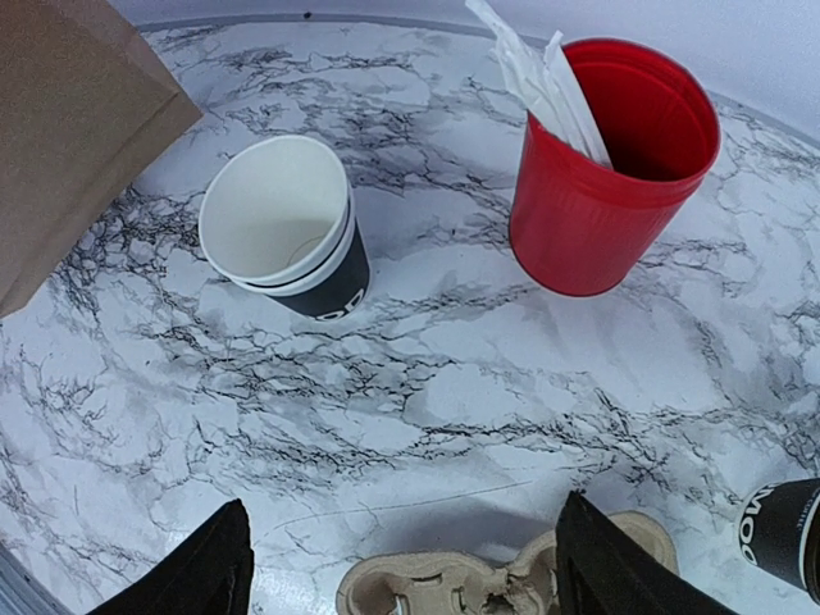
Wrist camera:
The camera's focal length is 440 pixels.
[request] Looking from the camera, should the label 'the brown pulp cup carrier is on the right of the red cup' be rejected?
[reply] Yes.
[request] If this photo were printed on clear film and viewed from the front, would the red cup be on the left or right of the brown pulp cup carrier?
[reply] Right.
